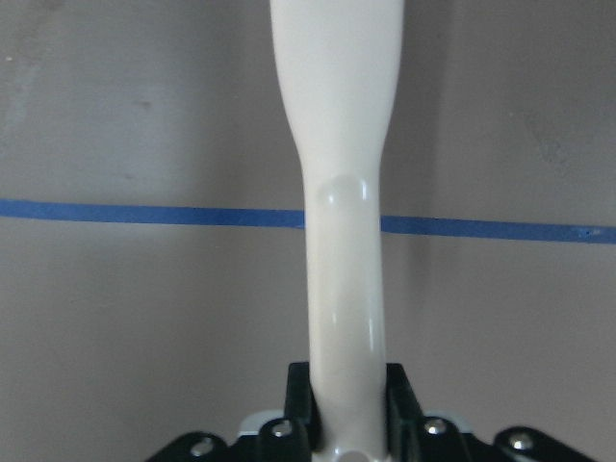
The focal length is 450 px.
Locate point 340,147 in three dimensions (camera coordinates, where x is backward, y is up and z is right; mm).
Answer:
(-112, 21, 7)

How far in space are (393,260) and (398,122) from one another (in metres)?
0.077

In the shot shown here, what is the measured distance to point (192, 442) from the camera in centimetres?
10.5

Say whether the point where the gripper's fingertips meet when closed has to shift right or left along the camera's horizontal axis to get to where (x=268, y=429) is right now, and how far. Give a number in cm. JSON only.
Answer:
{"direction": "left", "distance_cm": 2.3}

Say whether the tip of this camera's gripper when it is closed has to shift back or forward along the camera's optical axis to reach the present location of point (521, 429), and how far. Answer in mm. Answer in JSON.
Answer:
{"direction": "back", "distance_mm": 52}

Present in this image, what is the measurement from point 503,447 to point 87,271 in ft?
0.769

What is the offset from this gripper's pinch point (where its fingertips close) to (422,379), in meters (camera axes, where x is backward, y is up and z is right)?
(-0.118, -0.034, 0.057)

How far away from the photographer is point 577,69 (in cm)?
22.6

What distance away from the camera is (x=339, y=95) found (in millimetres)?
110

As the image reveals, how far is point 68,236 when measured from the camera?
25.2 centimetres

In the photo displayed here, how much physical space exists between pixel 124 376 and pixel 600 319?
29.2 cm

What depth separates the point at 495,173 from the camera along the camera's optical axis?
9.52 inches

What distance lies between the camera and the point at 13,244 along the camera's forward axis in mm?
254

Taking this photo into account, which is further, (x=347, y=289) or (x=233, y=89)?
(x=233, y=89)

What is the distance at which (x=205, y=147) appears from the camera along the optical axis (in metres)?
0.238

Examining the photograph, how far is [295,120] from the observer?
0.384 feet

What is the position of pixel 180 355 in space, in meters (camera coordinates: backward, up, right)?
(-0.274, -0.075, -0.080)

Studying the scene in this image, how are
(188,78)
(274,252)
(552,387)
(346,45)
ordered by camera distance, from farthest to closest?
(552,387)
(274,252)
(188,78)
(346,45)

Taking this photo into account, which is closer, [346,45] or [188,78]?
[346,45]

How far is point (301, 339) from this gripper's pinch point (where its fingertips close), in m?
0.112

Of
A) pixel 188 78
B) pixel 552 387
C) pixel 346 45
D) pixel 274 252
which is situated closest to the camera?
pixel 346 45

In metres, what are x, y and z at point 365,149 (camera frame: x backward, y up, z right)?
(-0.113, 0.021, 0.014)

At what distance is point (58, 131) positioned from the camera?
23.6cm

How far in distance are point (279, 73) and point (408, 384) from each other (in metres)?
0.100

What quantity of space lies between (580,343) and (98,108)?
1.009 ft

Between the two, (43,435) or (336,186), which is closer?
(336,186)

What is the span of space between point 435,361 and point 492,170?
12.0cm
